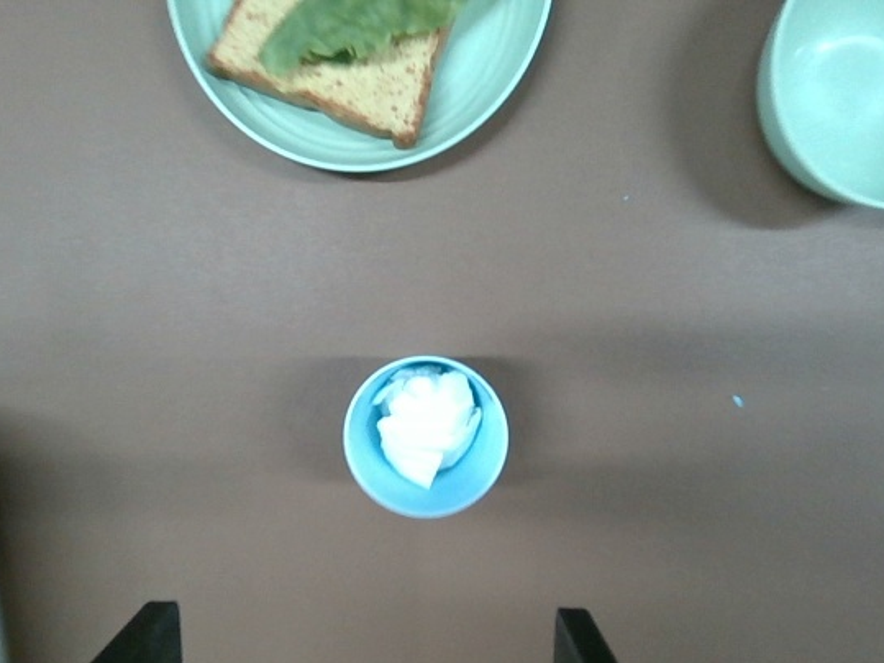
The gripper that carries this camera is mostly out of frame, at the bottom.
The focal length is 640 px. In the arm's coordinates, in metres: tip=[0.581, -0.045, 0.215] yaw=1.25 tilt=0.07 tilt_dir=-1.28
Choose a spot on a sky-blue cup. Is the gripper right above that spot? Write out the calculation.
Sky-blue cup: at (460, 484)
Where the gripper would land: (408, 474)
Offset right in the image ≈ 0.028 m
Offset up in the image ≈ -0.004 m
Image right, in the arm's axes = (cos(yaw), sin(yaw)) = (cos(1.25), sin(1.25)) = (0.315, 0.949)
Image up, in the arm's axes = (-sin(yaw), cos(yaw)) = (-0.949, 0.315)
Move = offset right × image right + offset up × image up = 0.028 × (0.315, 0.949) + (-0.004) × (-0.949, 0.315) = (0.013, 0.025) m
Target = tip + move = (0.581, -0.045) + (0.013, 0.025) = (0.594, -0.020) m
Length of the move = √(0.013² + 0.025²) = 0.028 m
Lined up (within 0.02 m)? 0.028 ≥ 0.02, so no
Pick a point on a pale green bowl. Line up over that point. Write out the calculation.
Pale green bowl: at (842, 81)
Where the gripper would land: (408, 474)
Offset right in the image ≈ 0.227 m
Offset up in the image ≈ 0.202 m
Image right, in the arm's axes = (cos(yaw), sin(yaw)) = (cos(1.25), sin(1.25)) = (0.315, 0.949)
Image up, in the arm's axes = (-sin(yaw), cos(yaw)) = (-0.949, 0.315)
Move = offset right × image right + offset up × image up = 0.227 × (0.315, 0.949) + 0.202 × (-0.949, 0.315) = (-0.120, 0.279) m
Target = tip + move = (0.581, -0.045) + (-0.120, 0.279) = (0.461, 0.234) m
Length of the move = √((-0.120)² + 0.279²) = 0.304 m
Lined up to begin with (within 0.02 m)? 0.304 ≥ 0.02, so no
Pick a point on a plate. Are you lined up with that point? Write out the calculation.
Plate: at (496, 33)
Where the gripper would land: (408, 474)
Offset right in the image ≈ 0.049 m
Offset up in the image ≈ 0.232 m
Image right, in the arm's axes = (cos(yaw), sin(yaw)) = (cos(1.25), sin(1.25)) = (0.315, 0.949)
Image up, in the arm's axes = (-sin(yaw), cos(yaw)) = (-0.949, 0.315)
Move = offset right × image right + offset up × image up = 0.049 × (0.315, 0.949) + 0.232 × (-0.949, 0.315) = (-0.205, 0.120) m
Target = tip + move = (0.581, -0.045) + (-0.205, 0.120) = (0.376, 0.075) m
Length of the move = √((-0.205)² + 0.120²) = 0.238 m
Lined up (within 0.02 m)? 0.238 ≥ 0.02, so no
